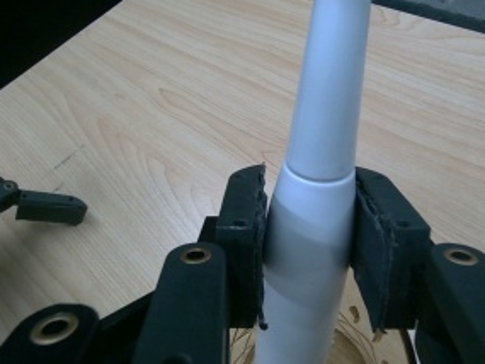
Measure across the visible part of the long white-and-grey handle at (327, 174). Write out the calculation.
Real size ≈ 1.8 cm
Opposite edges: (280, 170), (355, 177)
Size in the image = √((355 − 280)² + (177 − 170)²) = 75 px
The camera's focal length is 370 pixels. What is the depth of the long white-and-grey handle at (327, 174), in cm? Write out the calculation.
Depth = focal length × real size / size in the image = 370 × 1.8 / 75 = 8.9 cm
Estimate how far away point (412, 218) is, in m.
0.076
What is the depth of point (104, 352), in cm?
6.0
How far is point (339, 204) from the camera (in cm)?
8.7
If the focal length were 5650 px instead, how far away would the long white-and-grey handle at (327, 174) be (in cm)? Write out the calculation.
Depth = focal length × real size / size in the image = 5650 × 1.8 / 75 = 135.6 cm
